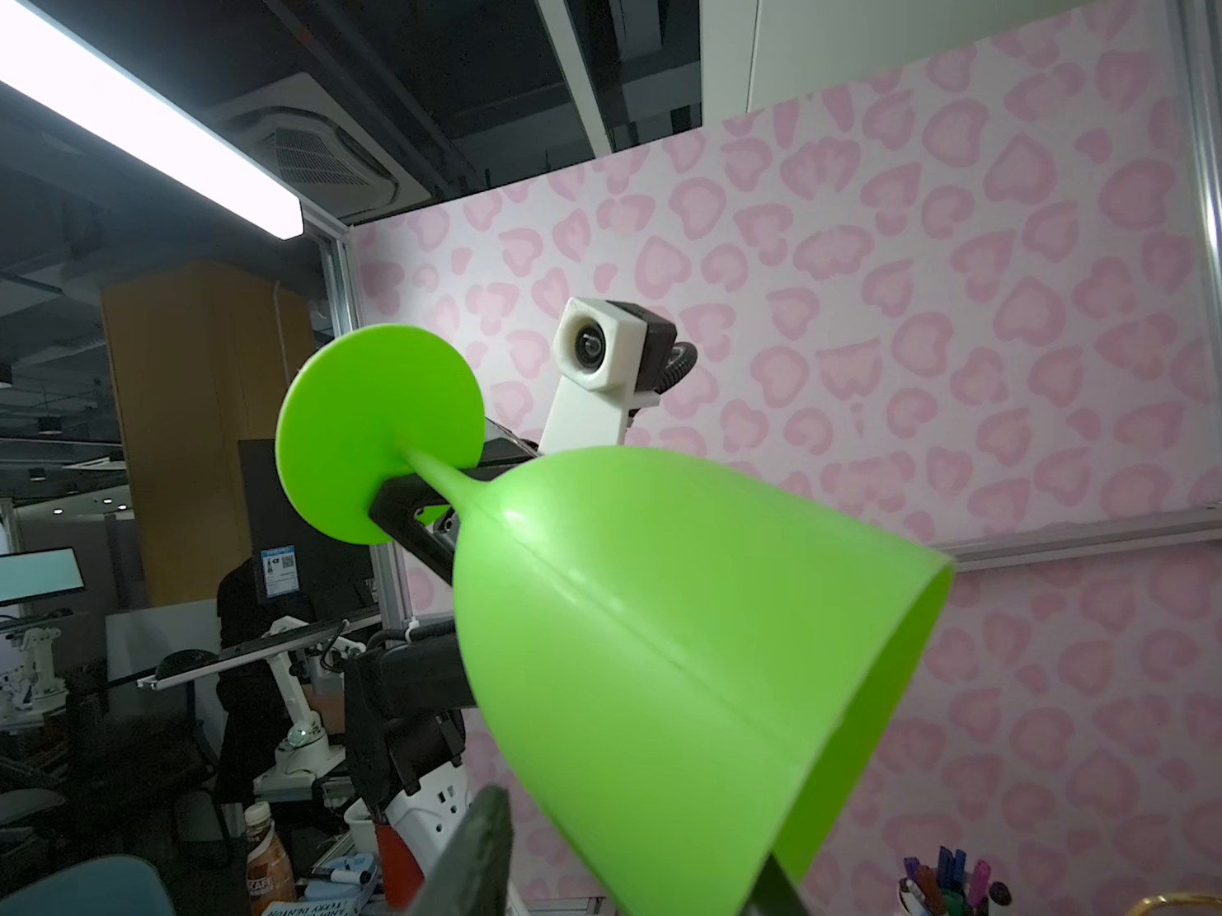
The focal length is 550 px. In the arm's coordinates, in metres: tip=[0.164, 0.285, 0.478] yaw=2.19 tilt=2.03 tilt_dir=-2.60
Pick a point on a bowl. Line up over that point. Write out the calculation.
Bowl: pixel (669, 651)
Where the gripper would land: (598, 840)
Gap right in the image ≈ 0.015 m
Gap up in the image ≈ -0.015 m (measured in the arm's xy plane; from this camera angle, the point appears above the landing spot)
Image right, in the arm's axes = (cos(yaw), sin(yaw)) = (cos(2.19), sin(2.19)) = (-0.580, 0.814)
Image up, in the arm's axes = (-sin(yaw), cos(yaw)) = (-0.814, -0.580)
Move = gap right × image right + gap up × image up = 0.015 × (-0.580, 0.814) + (-0.015) × (-0.814, -0.580) = (0.004, 0.021) m
New position = tip + move = (0.164, 0.285) + (0.004, 0.021) = (0.168, 0.306) m
Distance to move = √(0.004² + 0.021²) = 0.021 m
Already lined up (within 0.02 m)? 0.021 ≥ 0.02, so no
